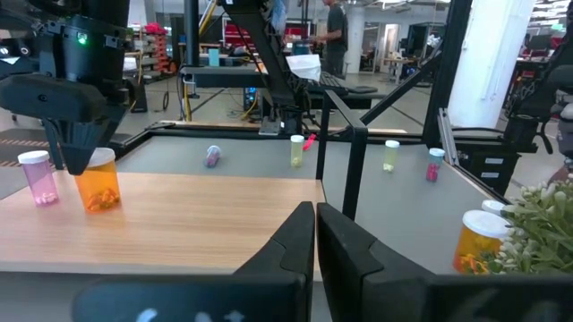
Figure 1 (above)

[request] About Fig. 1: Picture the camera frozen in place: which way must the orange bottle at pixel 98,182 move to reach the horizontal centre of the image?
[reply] right
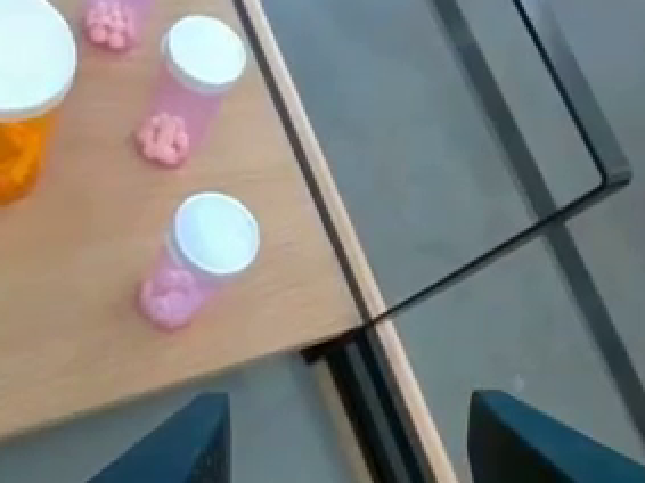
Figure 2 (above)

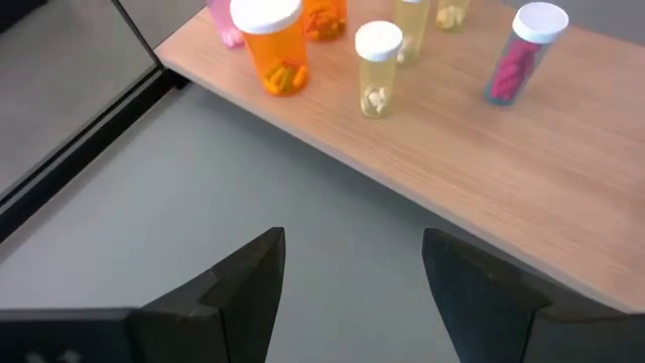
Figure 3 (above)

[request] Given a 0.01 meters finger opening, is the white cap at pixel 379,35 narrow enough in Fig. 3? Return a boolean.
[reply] False
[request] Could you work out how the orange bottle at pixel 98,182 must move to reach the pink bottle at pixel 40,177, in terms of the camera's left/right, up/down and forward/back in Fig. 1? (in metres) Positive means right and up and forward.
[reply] (-0.074, 0.006, 0.004)
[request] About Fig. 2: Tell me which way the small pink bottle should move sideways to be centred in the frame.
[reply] right
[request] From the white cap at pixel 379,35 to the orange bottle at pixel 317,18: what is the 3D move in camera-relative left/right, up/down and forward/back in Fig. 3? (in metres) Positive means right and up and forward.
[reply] (-0.037, 0.046, 0.072)
